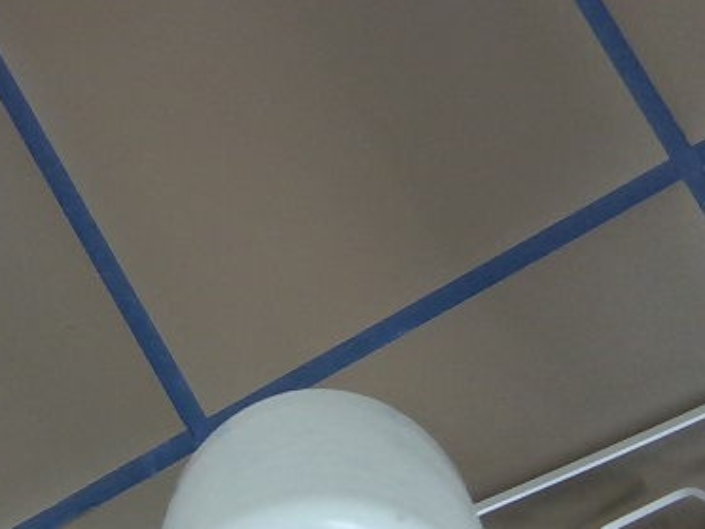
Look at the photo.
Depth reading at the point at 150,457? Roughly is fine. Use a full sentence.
In camera coordinates, the point at 150,457 has a depth of 370 mm.
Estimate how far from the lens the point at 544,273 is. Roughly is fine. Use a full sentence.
The picture puts the point at 544,273 at a depth of 384 mm.
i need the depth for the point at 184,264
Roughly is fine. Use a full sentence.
Measured from the camera, the point at 184,264 is 378 mm away.
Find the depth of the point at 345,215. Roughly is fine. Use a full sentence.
The camera is separated from the point at 345,215 by 383 mm.
